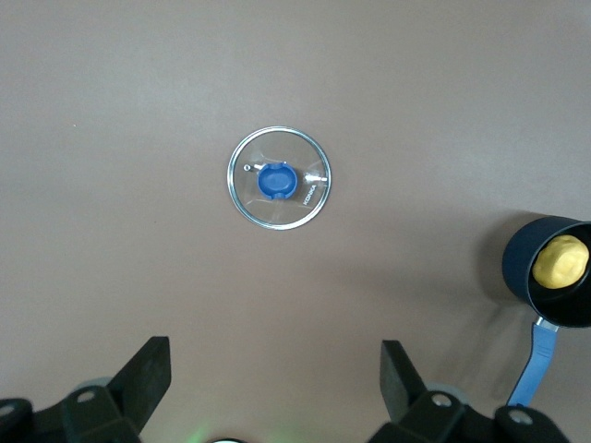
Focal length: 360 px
Prompt: How far is the point at column 425, row 81 from me, looking through this camera?
Response: About 57.0 centimetres.

Prompt: Give me the depth of the point at column 174, row 108.
Response: About 58.6 centimetres.

Prompt: Check: the point at column 270, row 159 nearer than 100 centimetres to camera?
Response: Yes.

Prompt: Find the depth of the point at column 119, row 136.
Response: About 59.7 centimetres.

Prompt: Please report the distance between the lens and the point at column 418, row 293.
Response: About 63.4 centimetres.

Prompt: What's the z-distance of the point at column 129, row 107 from the camera?
Response: About 58.8 centimetres.

Prompt: Determine whether the point at column 429, row 359 is positioned at a distance of less than 40 centimetres from the camera.
Response: No.

Prompt: Distance from the point at column 270, row 159 to the point at column 174, row 108?
Response: About 17.6 centimetres.

